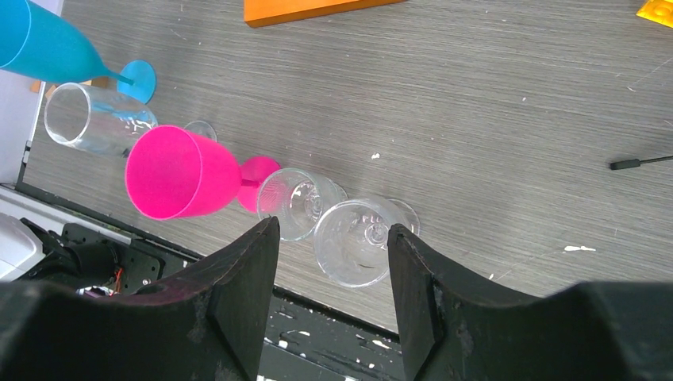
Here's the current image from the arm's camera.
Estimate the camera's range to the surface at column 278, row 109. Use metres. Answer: 0.450
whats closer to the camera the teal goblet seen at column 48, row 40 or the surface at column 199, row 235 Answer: teal goblet seen at column 48, row 40
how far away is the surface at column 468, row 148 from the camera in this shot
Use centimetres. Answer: 38.1
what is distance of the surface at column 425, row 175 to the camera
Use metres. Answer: 0.393
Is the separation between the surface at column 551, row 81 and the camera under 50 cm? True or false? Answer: true
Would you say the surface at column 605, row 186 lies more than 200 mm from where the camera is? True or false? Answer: true
